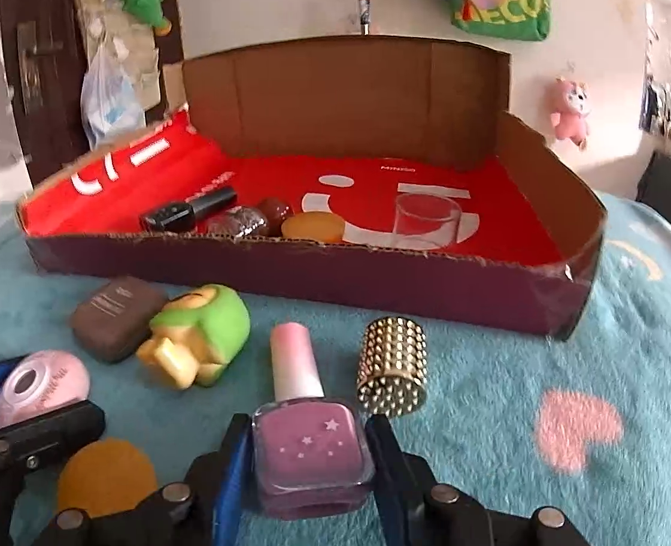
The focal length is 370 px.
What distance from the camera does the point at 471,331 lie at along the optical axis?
0.165 metres

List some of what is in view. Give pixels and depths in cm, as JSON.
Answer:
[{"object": "nail polish bottle", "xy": [310, 455], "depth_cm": 9.5}]

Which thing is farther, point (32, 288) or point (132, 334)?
point (32, 288)

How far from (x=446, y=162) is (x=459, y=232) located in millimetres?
152

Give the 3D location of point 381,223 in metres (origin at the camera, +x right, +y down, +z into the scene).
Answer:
(0.032, -0.035, 0.254)

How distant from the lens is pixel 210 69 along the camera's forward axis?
360 mm

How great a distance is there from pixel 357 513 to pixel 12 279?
31.8cm

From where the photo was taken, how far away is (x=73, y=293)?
0.198m

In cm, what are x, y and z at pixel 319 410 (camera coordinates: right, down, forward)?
(-0.5, 4.2, 10.8)

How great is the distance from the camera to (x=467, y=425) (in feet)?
0.400

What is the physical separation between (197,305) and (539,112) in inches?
52.55

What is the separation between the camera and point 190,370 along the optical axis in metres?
0.125

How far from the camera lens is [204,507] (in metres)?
0.065

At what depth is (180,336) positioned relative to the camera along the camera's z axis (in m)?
0.124

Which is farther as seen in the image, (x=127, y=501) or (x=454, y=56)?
(x=454, y=56)

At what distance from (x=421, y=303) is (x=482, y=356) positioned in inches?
1.46

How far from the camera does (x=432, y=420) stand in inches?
4.91

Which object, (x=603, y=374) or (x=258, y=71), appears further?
(x=258, y=71)
